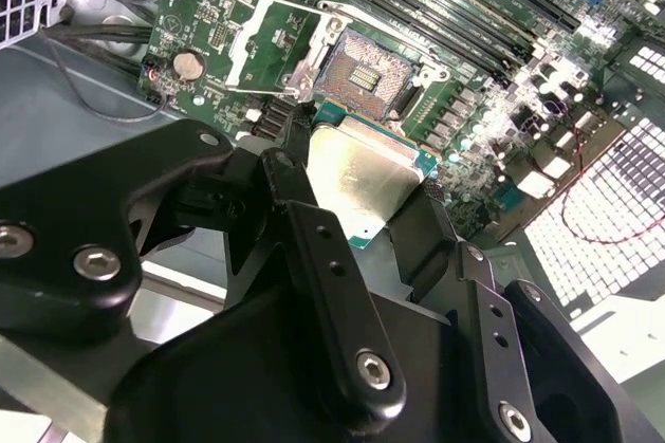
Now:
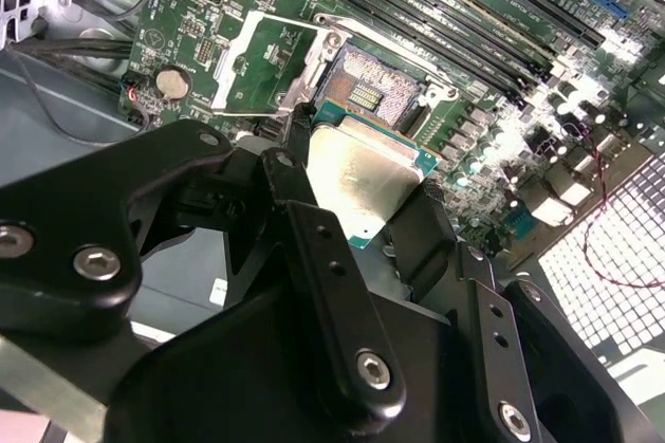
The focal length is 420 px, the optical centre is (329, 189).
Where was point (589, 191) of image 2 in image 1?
[569, 165]
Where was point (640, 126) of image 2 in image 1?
[615, 104]
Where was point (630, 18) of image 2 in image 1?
[603, 4]
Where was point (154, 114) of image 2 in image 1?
[171, 95]
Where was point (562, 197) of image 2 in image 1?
[545, 170]
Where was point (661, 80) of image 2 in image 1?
[632, 61]
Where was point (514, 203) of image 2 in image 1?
[502, 178]
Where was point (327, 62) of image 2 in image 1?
[329, 46]
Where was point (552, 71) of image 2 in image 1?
[534, 53]
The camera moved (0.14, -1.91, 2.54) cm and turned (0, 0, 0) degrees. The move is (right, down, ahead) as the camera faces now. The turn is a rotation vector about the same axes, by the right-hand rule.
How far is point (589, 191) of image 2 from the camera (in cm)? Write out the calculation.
Same point in image 1: (569, 165)
Lens distortion: small
Corrected for the turn = (569, 165) rotated by (0, 0, 0) degrees = (569, 165)
Shift in y = 165 − 191 = -26 px
Pixels from centre = 165 − 189 = -24 px
Depth = (focal length × move down − pixels from centre × move ahead) ÷ shift = (420 × (-1.91) − (-24) × 2.54) ÷ (-26) = (-802.2 − (-60.96)) ÷ (-26) = -741.24 ÷ (-26) = 28.5 cm
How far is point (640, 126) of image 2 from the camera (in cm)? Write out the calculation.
Same point in image 1: (615, 104)
Lens distortion: small
Corrected for the turn = (615, 104) rotated by (0, 0, 0) degrees = (615, 104)
Shift in x = 615 − 640 = -25 px
Pixels from centre = 615 − 329 = 286 px
Depth = (focal length × move right − pixels from centre × move ahead) ÷ shift = (420 × 0.14 − 286 × 2.54) ÷ (-25) = (58.8 − 726.44) ÷ (-25) = -667.64 ÷ (-25) = 26.7 cm
